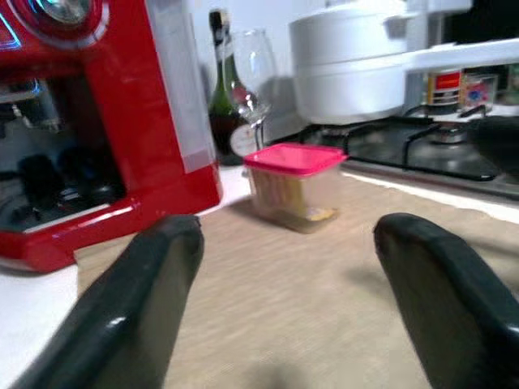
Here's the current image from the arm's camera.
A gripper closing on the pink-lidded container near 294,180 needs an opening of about 0.089m.
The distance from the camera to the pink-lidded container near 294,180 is 0.296m.
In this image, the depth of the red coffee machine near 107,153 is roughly 0.365m.
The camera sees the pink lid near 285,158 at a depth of 0.323m.
